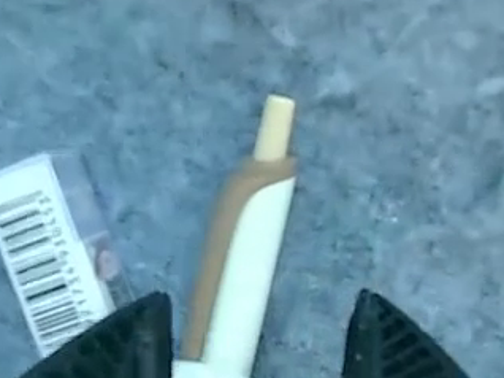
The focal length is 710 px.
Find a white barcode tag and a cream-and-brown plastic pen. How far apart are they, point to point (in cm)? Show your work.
White barcode tag: pixel (48, 242), depth ≈ 13.1 cm
Cream-and-brown plastic pen: pixel (235, 259), depth ≈ 13.0 cm
Gap in the image plane ≈ 3.4 cm
Depth gap = 13.1 - 13.0 = 0.1 cm
Distance = √(gap in the image plane² + depth gap²) = √(3.4² + 0.1²) = 3.4 cm
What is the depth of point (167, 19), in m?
0.14
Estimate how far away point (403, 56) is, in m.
0.13
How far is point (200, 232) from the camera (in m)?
0.14
